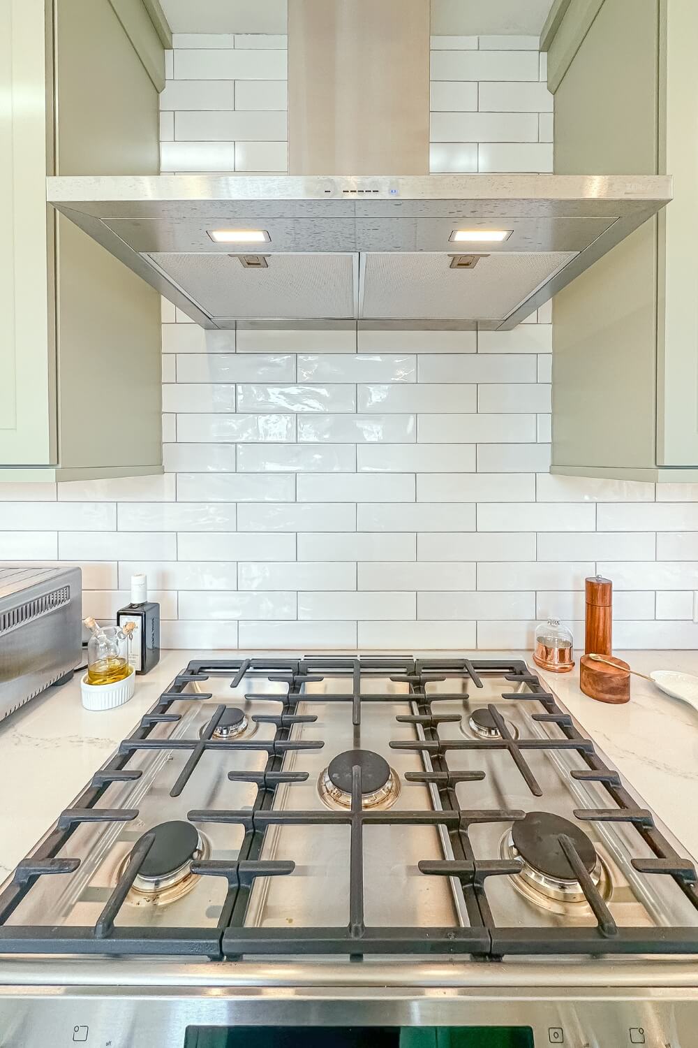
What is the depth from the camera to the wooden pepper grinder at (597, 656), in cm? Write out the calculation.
Opposite edges: (605, 578), (605, 703)
Real size across the view ≈ 29.1 cm
Size in pixels = 703 - 578 = 125 px
Focal length ≈ 540 px
Depth = focal length · real size / size in pixels = 540 · 29.1 / 125 = 125.7 cm
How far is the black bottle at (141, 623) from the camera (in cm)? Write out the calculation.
Opposite edges: (138, 575), (137, 675)
Real size across the view ≈ 23.5 cm
Size in pixels = √((138 - 137)² + (675 - 575)²) = 100 px
Depth = focal length · real size / size in pixels = 540 · 23.5 / 100 = 126.9 cm
